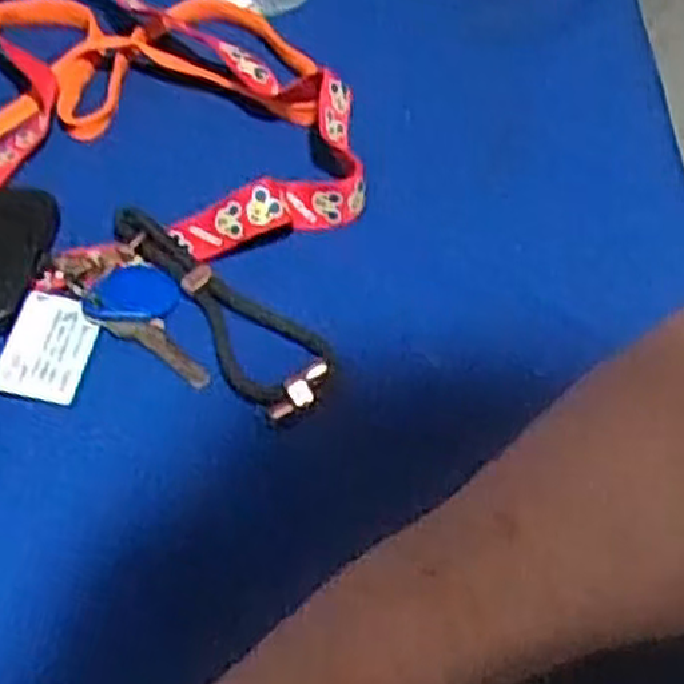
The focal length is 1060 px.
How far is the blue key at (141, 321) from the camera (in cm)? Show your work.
Opposite edges: (82, 297), (210, 379)
Physical size ≈ 6.1 cm
Size in the image = √((210 − 82)² + (379 − 297)²) = 152 px
Depth = focal length × physical size ÷ size in the image = 1060 × 6.1 ÷ 152 = 42.5 cm
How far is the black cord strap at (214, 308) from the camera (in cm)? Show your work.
Opposite edges: (114, 231), (319, 396)
Physical size ≈ 10.6 cm
Size in the image = √((319 − 114)² + (396 − 231)²) = 263 px
Depth = focal length × physical size ÷ size in the image = 1060 × 10.6 ÷ 263 = 42.7 cm
